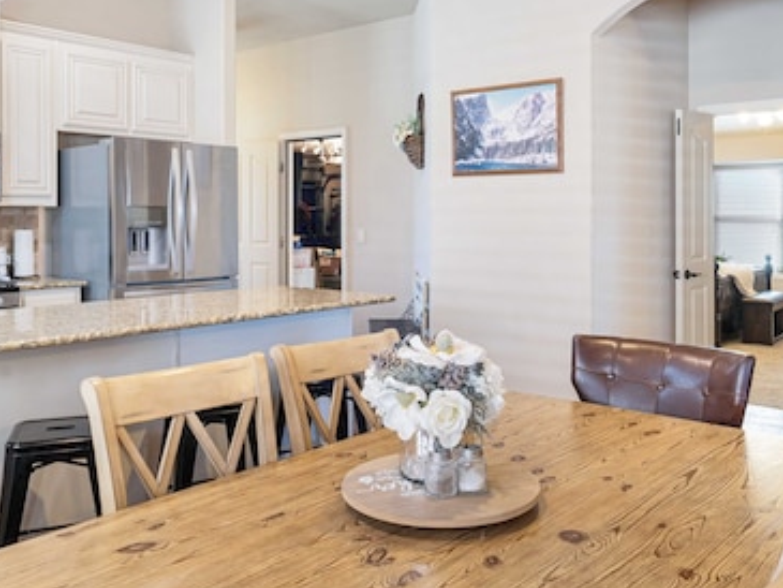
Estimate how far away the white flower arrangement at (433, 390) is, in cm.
129.9
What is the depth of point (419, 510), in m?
1.323
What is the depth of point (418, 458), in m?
1.382
